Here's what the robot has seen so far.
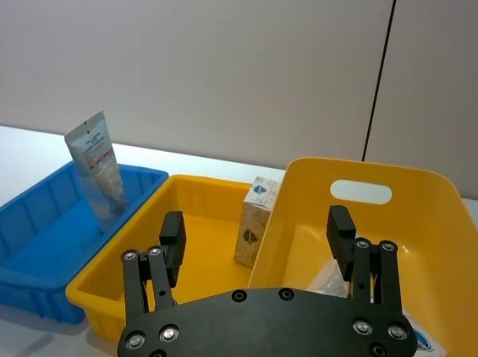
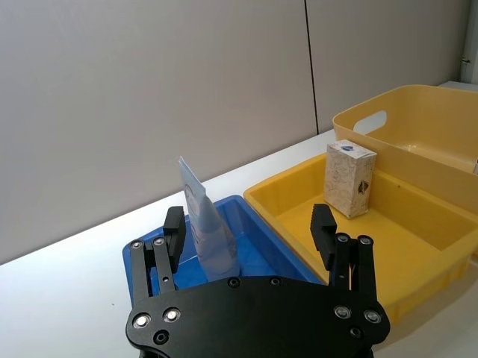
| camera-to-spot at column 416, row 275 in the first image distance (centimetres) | 39.8 |
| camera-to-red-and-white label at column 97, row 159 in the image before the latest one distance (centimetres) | 41.9 |
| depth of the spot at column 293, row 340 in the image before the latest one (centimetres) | 10.3 |
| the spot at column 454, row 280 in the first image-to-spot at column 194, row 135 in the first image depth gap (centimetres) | 36.2 |
